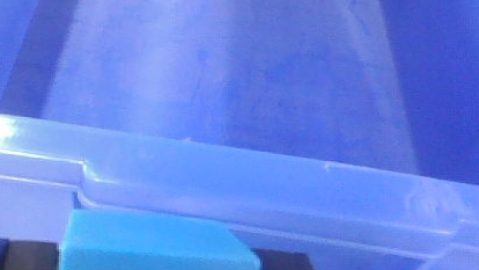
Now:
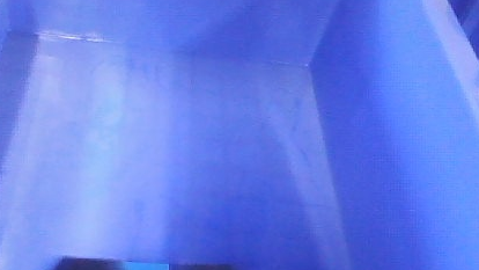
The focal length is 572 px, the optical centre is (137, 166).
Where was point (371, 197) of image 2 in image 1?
[434, 43]
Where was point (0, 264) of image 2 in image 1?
[75, 92]
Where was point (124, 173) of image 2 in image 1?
[188, 29]
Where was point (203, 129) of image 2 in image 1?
out of view
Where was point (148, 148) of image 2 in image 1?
[211, 11]
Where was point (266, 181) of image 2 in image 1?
[326, 43]
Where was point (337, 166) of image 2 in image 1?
[397, 31]
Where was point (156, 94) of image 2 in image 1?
out of view
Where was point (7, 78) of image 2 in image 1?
out of view
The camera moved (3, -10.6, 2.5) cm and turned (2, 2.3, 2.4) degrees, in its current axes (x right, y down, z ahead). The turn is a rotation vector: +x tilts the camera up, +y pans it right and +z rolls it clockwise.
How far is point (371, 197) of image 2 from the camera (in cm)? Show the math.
In image 1: (434, 43)
Lens distortion: small
Without the rotation = (434, 43) rotated by (-2, -2.3, -2.4) degrees = (399, 54)
Parallax in y = 54 - 197 = -143 px
Pixels from centre = 54 - 166 = -112 px
Depth = (focal length * move down - pixels from centre * move ahead) / parallax = (572 * (-10.6) - (-112) * 2.5) / (-143) = (-6063.2 - (-280)) / (-143) = -5783.2 / (-143) = 40.4 cm
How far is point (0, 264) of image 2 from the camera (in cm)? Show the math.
In image 1: (75, 92)
Lens distortion: small
Without the rotation = (75, 92) rotated by (-2, -2.3, -2.4) degrees = (49, 115)
Parallax in y = 115 - 264 = -149 px
Pixels from centre = 115 - 166 = -51 px
Depth = (focal length * move down - pixels from centre * move ahead) / parallax = (572 * (-10.6) - (-51) * 2.5) / (-149) = (-6063.2 - (-127.5)) / (-149) = -5935.7 / (-149) = 39.8 cm
